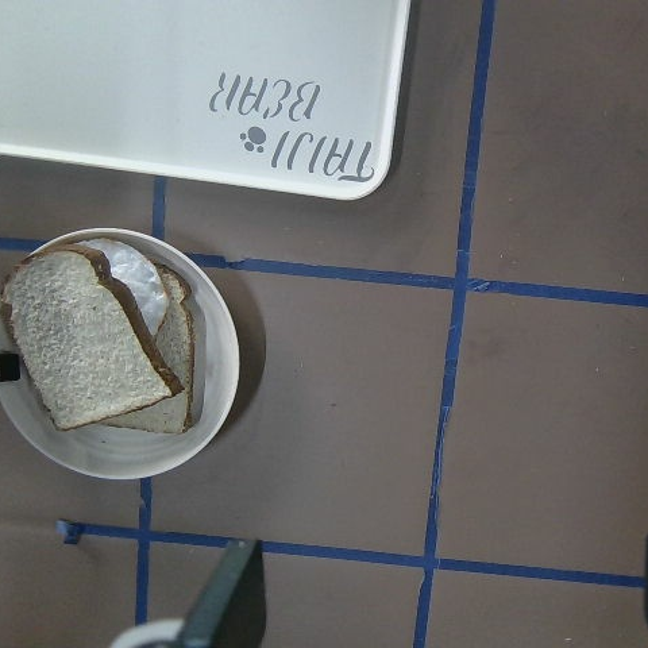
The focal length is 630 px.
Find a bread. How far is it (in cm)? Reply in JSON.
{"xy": [96, 367], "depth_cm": 48.0}
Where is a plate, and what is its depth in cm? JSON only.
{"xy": [99, 451], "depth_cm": 52.3}
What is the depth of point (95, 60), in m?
0.486
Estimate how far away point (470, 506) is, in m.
0.528
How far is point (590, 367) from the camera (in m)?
0.510
